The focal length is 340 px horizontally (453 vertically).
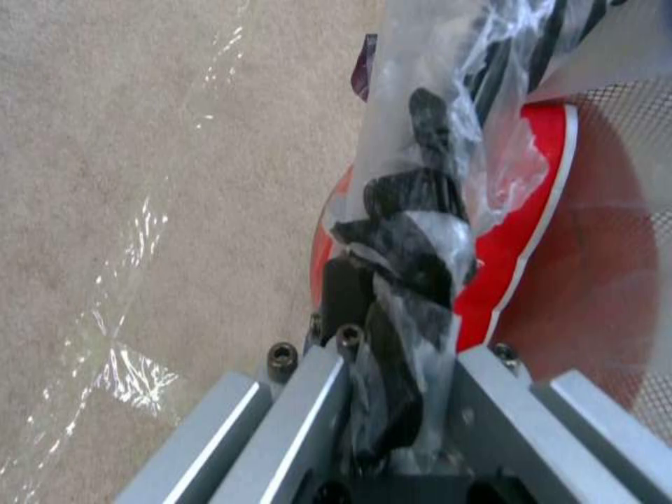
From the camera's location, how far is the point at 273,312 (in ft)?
1.52

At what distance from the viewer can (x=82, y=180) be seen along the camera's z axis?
399 mm

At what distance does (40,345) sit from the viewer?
37.1 centimetres

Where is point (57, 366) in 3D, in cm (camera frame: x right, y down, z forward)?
(-30.9, 9.8, 37.5)

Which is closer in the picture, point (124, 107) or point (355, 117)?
point (124, 107)

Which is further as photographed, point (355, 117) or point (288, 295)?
point (355, 117)

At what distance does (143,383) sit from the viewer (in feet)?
1.31

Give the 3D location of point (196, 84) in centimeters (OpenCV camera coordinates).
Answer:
(-18.9, -17.0, 46.5)

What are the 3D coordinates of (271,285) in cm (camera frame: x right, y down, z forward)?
(-8.6, 3.8, 46.7)

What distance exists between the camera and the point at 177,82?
45.6cm

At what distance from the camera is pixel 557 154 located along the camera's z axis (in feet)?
0.58

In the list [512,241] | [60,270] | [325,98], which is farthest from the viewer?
[325,98]

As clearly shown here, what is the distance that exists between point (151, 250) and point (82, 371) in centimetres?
12.4

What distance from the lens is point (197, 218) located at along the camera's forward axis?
1.437 ft

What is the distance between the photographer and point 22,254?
371 mm

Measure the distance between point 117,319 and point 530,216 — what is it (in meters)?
0.42

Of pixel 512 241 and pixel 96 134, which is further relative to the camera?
pixel 96 134

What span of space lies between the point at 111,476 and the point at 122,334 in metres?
0.12

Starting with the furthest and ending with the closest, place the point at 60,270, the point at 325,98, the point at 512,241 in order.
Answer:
the point at 325,98 > the point at 60,270 > the point at 512,241

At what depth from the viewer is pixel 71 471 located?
14.68 inches

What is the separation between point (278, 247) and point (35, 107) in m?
0.31

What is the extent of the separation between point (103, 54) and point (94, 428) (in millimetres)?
344

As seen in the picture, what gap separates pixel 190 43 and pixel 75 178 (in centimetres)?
19.9
